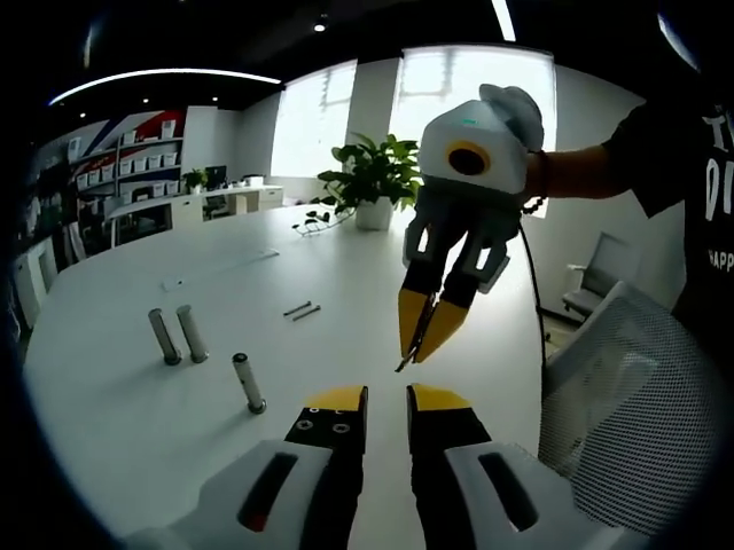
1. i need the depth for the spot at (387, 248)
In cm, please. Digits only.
68.9
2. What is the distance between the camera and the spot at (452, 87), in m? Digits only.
1.960
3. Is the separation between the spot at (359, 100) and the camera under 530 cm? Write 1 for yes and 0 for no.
1
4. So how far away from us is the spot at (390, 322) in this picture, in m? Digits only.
0.343
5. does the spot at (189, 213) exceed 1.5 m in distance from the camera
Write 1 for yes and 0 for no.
1
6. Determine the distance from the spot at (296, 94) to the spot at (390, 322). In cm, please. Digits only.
456.4
